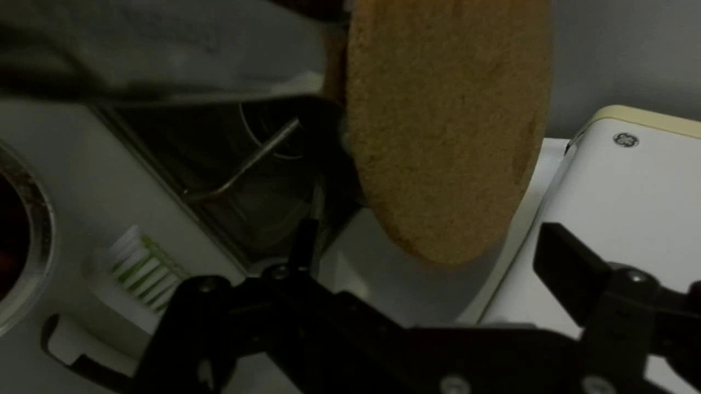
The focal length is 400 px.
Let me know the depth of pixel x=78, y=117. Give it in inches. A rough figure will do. 7 inches.
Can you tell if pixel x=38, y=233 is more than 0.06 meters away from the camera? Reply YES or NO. YES.
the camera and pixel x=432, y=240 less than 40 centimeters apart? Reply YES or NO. YES.
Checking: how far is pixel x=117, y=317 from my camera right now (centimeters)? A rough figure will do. 21 centimeters.
